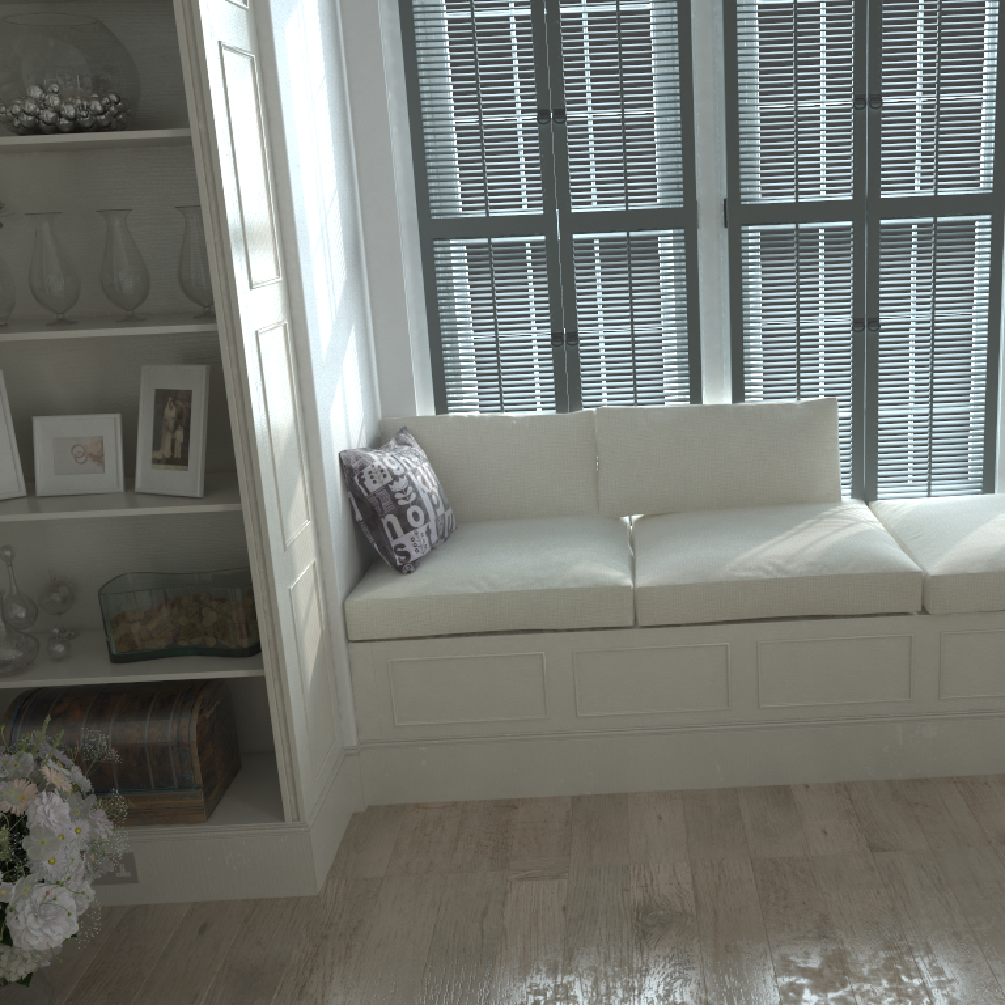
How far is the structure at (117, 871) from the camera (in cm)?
281.0
